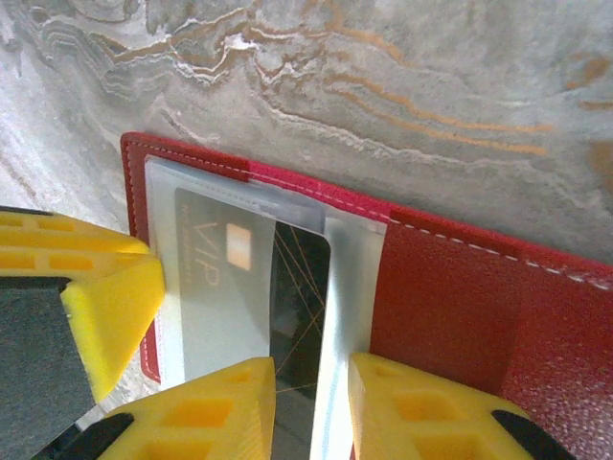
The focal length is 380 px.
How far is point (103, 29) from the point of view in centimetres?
12.2

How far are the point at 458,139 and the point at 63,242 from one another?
114mm

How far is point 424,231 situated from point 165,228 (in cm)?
8.6

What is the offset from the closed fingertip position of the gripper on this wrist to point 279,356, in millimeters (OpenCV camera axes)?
(-9, 0, 12)

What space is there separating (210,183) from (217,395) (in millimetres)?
57

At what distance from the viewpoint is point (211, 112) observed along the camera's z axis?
103 millimetres

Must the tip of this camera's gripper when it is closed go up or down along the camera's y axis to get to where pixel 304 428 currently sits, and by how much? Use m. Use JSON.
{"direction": "down", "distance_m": 0.021}

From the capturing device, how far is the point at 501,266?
66 mm

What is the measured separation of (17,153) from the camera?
0.683 feet

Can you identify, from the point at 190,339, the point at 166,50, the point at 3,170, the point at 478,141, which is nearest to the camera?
the point at 478,141

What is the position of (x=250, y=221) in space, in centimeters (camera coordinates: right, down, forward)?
(-1.5, -0.2, 9.9)

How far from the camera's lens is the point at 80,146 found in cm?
15.8

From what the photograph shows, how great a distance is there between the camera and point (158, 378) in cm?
15.7

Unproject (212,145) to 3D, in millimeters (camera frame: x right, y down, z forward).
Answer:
(-27, -24, 107)

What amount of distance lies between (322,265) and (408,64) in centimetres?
4.6

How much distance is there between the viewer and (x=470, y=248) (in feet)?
0.225

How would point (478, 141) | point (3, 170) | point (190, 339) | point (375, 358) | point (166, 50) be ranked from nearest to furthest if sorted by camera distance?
point (478, 141) → point (375, 358) → point (166, 50) → point (190, 339) → point (3, 170)

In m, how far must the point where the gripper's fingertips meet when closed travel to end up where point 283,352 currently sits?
0.013

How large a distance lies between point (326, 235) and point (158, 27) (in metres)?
0.078

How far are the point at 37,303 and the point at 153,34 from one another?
0.079 meters

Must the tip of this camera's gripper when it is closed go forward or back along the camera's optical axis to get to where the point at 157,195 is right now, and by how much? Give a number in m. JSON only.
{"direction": "forward", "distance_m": 0.028}

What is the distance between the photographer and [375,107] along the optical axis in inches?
2.92

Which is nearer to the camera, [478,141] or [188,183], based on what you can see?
[478,141]

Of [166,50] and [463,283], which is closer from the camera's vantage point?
[463,283]

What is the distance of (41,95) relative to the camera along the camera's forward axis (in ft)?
0.544

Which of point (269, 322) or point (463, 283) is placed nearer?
point (463, 283)

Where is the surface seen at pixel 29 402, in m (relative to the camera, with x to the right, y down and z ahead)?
(-0.065, 0.040, 0.086)
